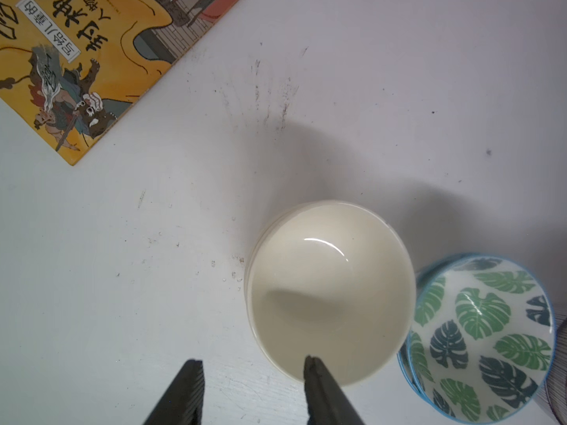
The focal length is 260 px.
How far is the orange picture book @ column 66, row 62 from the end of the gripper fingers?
Around 28.0cm
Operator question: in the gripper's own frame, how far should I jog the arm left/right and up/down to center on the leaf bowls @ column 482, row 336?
20.5cm right, then 10.6cm down
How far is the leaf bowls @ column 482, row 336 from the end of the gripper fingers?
Around 25.4cm
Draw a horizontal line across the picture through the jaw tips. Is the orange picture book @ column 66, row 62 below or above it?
Above
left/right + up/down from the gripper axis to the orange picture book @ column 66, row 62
16.5cm left, then 10.0cm up
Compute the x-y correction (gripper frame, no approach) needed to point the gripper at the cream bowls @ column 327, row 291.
6.0cm right, then 6.1cm down
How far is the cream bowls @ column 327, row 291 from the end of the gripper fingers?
Around 13.9cm
